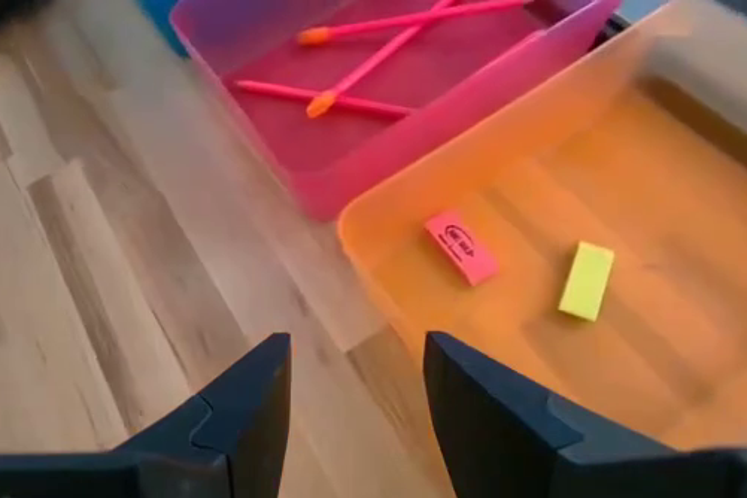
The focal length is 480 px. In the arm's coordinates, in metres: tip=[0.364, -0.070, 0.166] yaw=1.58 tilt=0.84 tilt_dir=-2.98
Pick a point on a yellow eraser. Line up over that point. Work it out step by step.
Yellow eraser: at (588, 281)
Where the gripper would land: (391, 445)
Offset right in the image ≈ 0.119 m
Offset up in the image ≈ 0.086 m
Image right, in the arm's axes = (cos(yaw), sin(yaw)) = (cos(1.58), sin(1.58)) = (-0.009, 1.000)
Image up, in the arm's axes = (-sin(yaw), cos(yaw)) = (-1.000, -0.009)
Move = offset right · image right + offset up · image up = 0.119 · (-0.009, 1.000) + 0.086 · (-1.000, -0.009) = (-0.087, 0.118) m
Target = tip + move = (0.364, -0.070) + (-0.087, 0.118) = (0.277, 0.048) m
Distance to move = √((-0.087)² + 0.118²) = 0.147 m
Lined up to begin with (within 0.02 m)? 0.147 ≥ 0.02, so no
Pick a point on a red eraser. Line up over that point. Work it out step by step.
Red eraser: at (461, 246)
Where the gripper would land: (391, 445)
Offset right in the image ≈ 0.050 m
Offset up in the image ≈ 0.113 m
Image right, in the arm's axes = (cos(yaw), sin(yaw)) = (cos(1.58), sin(1.58)) = (-0.009, 1.000)
Image up, in the arm's axes = (-sin(yaw), cos(yaw)) = (-1.000, -0.009)
Move = offset right · image right + offset up · image up = 0.050 · (-0.009, 1.000) + 0.113 · (-1.000, -0.009) = (-0.113, 0.049) m
Target = tip + move = (0.364, -0.070) + (-0.113, 0.049) = (0.251, -0.021) m
Distance to move = √((-0.113)² + 0.049²) = 0.123 m
Lined up to begin with (within 0.02 m)? 0.123 ≥ 0.02, so no
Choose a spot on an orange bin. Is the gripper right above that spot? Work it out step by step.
Orange bin: at (667, 166)
Where the gripper would land: (391, 445)
Offset right in the image ≈ 0.187 m
Offset up in the image ≈ 0.164 m
Image right, in the arm's axes = (cos(yaw), sin(yaw)) = (cos(1.58), sin(1.58)) = (-0.009, 1.000)
Image up, in the arm's axes = (-sin(yaw), cos(yaw)) = (-1.000, -0.009)
Move = offset right · image right + offset up · image up = 0.187 · (-0.009, 1.000) + 0.164 · (-1.000, -0.009) = (-0.166, 0.186) m
Target = tip + move = (0.364, -0.070) + (-0.166, 0.186) = (0.198, 0.116) m
Distance to move = √((-0.166)² + 0.186²) = 0.249 m
Lined up (within 0.02 m)? 0.249 ≥ 0.02, so no
